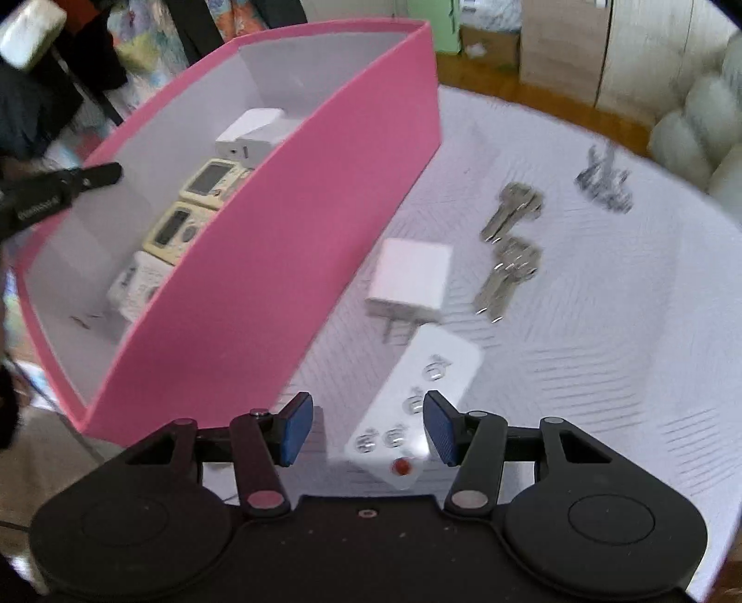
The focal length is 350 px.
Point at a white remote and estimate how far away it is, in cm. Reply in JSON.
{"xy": [387, 445], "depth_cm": 17.1}
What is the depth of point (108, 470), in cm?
5.4
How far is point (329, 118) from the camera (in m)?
0.131
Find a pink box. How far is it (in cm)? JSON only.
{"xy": [217, 344], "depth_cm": 12.8}
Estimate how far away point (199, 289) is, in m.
0.109
